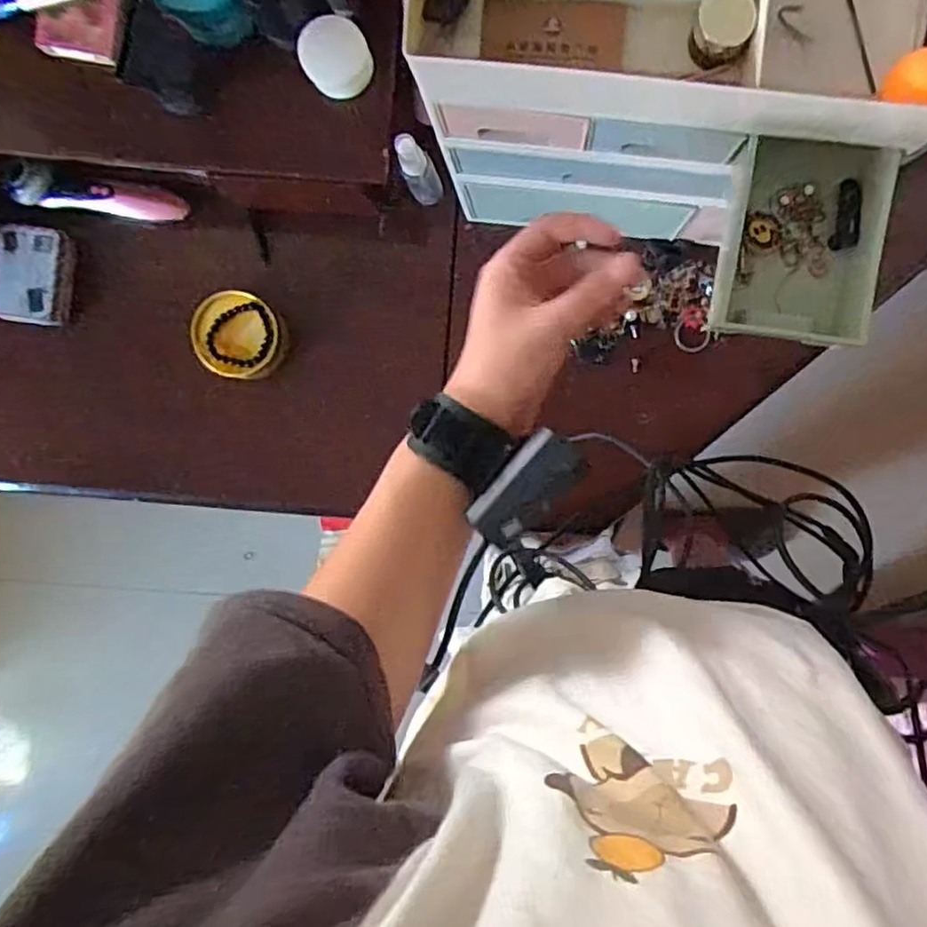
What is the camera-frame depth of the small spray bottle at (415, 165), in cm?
60.7
